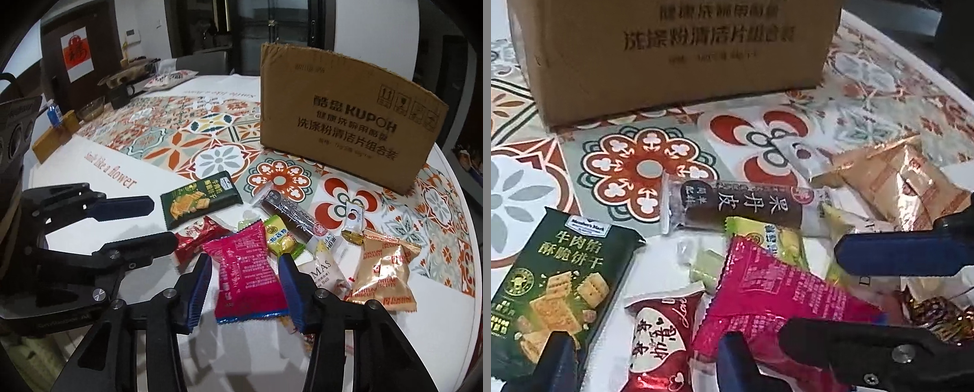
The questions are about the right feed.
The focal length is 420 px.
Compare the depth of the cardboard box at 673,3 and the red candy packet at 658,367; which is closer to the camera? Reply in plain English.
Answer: The red candy packet is closest.
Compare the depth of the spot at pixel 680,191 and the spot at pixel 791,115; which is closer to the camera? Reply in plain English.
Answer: The spot at pixel 680,191 is closest.
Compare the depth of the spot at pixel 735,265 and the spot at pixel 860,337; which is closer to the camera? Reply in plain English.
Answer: The spot at pixel 860,337 is closest.
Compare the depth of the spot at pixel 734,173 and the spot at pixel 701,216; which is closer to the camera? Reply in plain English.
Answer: The spot at pixel 701,216 is closest.
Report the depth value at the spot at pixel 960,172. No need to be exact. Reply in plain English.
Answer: Depth: 32 cm.
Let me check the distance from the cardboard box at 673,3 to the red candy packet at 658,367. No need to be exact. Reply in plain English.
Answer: It's about 20 cm.
